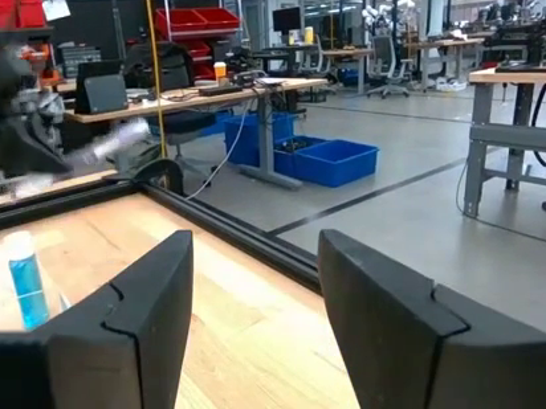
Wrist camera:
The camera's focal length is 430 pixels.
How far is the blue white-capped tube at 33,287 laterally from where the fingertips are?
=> 18.2 cm to the left
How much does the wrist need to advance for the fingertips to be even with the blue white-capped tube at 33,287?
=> 24.4 cm
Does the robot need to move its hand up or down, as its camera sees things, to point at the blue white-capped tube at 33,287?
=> down
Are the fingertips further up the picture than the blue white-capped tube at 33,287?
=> yes
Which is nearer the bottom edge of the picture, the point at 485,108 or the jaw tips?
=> the jaw tips
